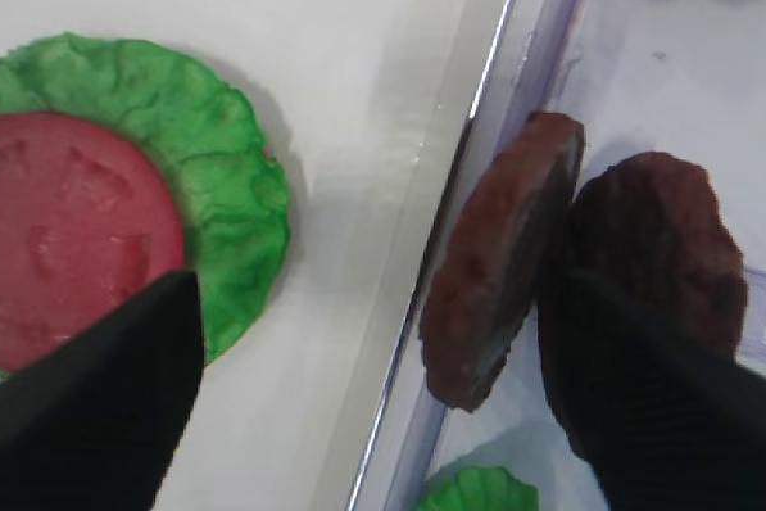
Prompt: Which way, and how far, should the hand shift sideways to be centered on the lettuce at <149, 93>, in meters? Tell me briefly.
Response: About 0.072 m to the left.

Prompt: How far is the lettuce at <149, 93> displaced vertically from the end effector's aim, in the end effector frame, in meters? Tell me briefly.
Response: 0.022 m up in the wrist view.

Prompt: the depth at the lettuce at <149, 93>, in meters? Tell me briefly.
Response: Looks like 0.197 m.

